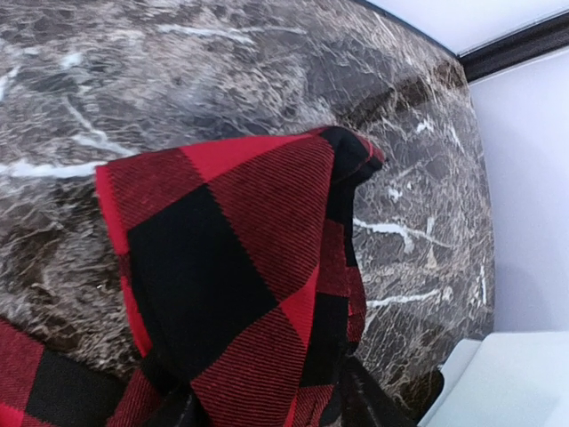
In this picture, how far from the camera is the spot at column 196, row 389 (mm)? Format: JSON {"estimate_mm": 71}
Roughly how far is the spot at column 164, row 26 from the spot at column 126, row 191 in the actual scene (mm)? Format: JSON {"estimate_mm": 90}
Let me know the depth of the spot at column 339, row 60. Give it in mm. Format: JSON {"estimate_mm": 162}
